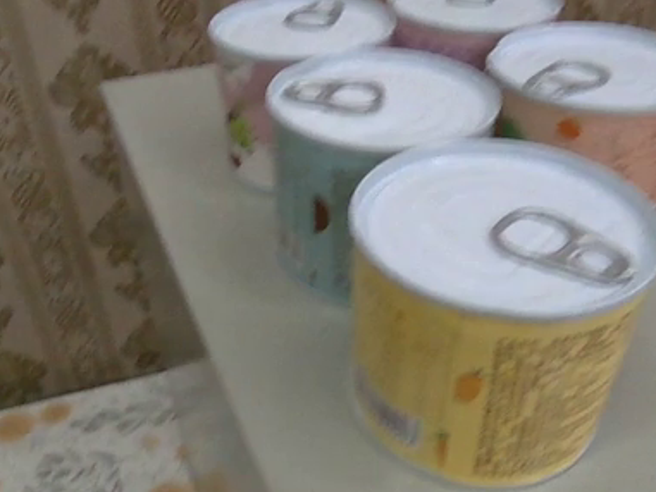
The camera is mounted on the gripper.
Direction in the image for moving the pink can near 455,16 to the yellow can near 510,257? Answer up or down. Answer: Down
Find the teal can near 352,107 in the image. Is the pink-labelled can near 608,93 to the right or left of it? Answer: Right
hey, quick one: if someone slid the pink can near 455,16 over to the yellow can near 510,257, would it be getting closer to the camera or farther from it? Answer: Closer
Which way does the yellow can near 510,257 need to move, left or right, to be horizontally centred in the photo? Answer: Left
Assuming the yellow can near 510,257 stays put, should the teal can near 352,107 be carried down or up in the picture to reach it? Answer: Down
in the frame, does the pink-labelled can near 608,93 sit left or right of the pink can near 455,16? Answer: Right
